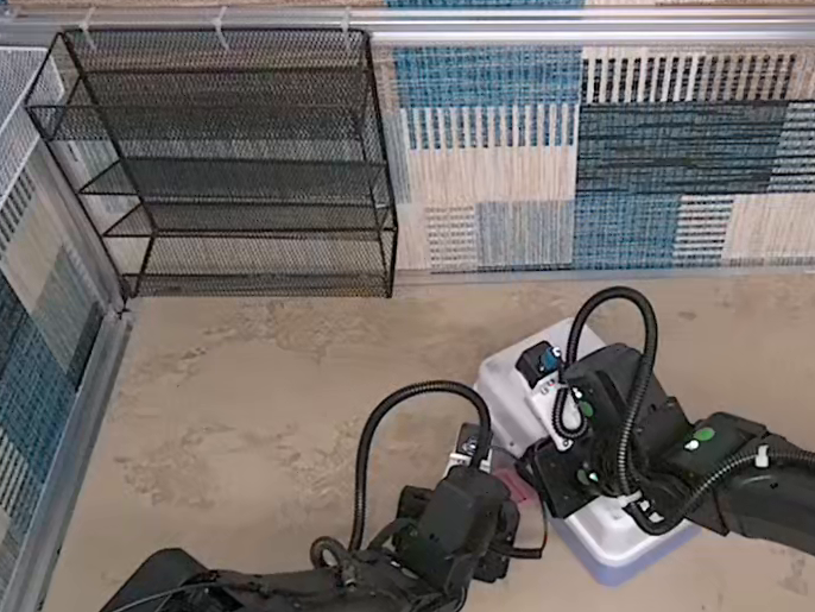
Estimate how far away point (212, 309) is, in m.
1.22
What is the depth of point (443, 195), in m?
1.18
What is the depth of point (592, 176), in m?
1.16
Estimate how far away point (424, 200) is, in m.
1.18
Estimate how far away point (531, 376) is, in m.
0.80
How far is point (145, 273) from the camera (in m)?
1.14
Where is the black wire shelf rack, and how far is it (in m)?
(213, 162), 1.126 m
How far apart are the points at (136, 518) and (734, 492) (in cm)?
71.6
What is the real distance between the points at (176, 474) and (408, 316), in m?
0.35
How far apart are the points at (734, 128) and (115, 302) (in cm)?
86.2
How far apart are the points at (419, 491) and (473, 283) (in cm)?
45.5
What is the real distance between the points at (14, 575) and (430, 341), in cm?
55.0
